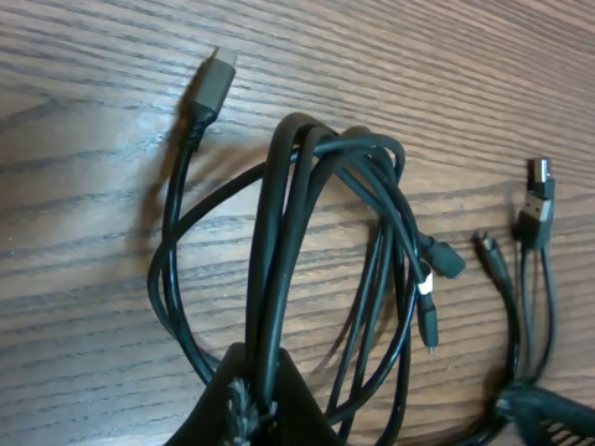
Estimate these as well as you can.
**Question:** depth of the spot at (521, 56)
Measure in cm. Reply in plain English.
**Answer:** From the viewpoint of this photo, the spot at (521, 56) is 22.9 cm away.

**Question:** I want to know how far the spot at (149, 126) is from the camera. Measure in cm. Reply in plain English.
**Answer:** Measured from the camera, the spot at (149, 126) is 13.9 cm away.

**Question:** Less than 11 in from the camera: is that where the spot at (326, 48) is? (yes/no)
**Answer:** yes

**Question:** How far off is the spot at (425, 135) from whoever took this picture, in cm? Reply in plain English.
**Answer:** The spot at (425, 135) lies at roughly 20.1 cm from the camera.

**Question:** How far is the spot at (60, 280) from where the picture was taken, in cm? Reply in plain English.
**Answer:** The distance from the camera to the spot at (60, 280) is 13.0 cm.

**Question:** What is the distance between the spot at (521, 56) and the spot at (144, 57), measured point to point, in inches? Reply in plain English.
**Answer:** The distance separating the spot at (521, 56) and the spot at (144, 57) is roughly 7.9 in.

